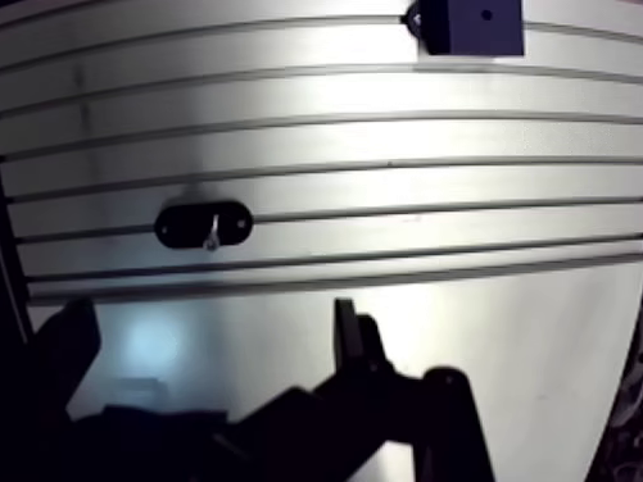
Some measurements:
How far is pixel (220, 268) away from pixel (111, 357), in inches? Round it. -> 7in
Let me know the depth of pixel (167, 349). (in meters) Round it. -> 0.54m
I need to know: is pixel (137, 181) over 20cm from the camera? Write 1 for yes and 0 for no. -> 1
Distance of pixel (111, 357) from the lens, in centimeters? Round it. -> 55cm
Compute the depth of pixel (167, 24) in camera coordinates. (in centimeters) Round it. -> 44cm
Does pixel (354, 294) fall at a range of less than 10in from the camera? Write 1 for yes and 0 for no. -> 0
